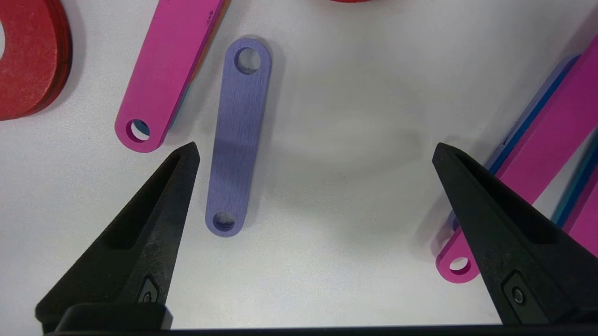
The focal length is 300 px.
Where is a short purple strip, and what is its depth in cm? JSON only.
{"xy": [238, 140], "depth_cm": 12.9}
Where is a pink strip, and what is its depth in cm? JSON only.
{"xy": [166, 75], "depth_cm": 11.8}
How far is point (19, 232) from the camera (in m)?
0.151
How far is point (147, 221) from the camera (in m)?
0.080
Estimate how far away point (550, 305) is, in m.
0.065
